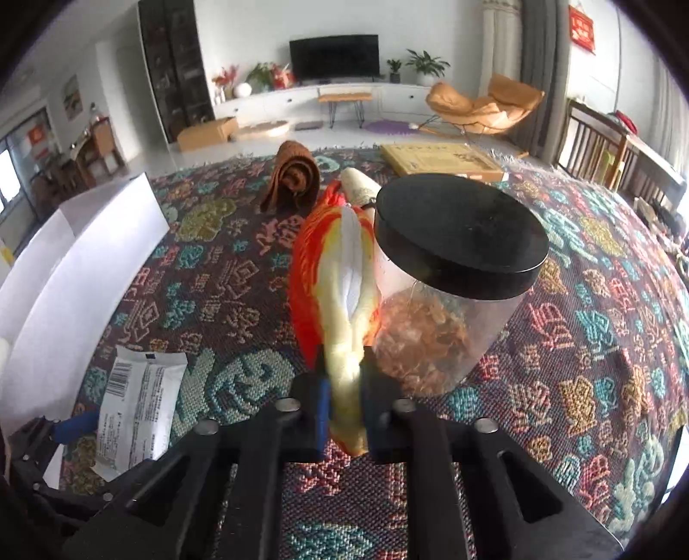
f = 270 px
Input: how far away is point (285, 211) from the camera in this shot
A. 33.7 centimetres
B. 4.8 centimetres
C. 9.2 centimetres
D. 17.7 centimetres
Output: A. 33.7 centimetres
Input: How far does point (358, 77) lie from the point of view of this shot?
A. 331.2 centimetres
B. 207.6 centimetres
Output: B. 207.6 centimetres
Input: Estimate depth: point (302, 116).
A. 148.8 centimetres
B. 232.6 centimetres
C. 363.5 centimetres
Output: B. 232.6 centimetres
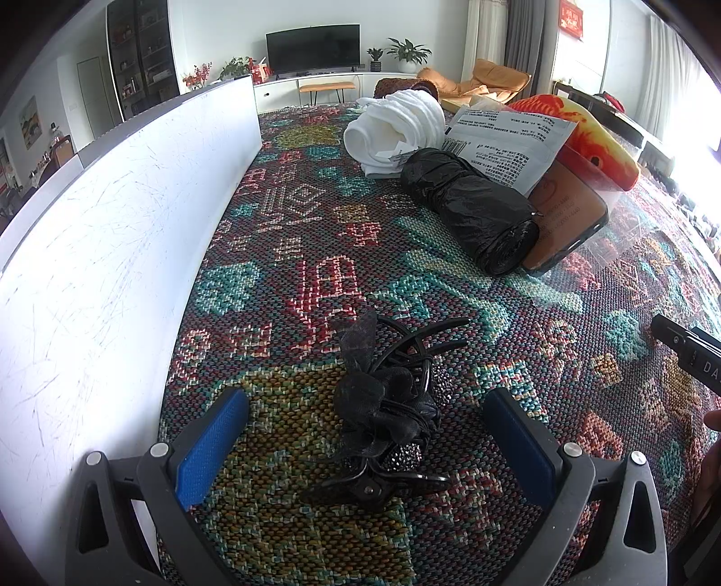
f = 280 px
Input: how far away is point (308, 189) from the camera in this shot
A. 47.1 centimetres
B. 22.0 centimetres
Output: B. 22.0 centimetres
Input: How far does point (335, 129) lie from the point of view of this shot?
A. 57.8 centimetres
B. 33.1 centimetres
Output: B. 33.1 centimetres
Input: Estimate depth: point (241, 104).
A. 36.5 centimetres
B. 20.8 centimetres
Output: B. 20.8 centimetres
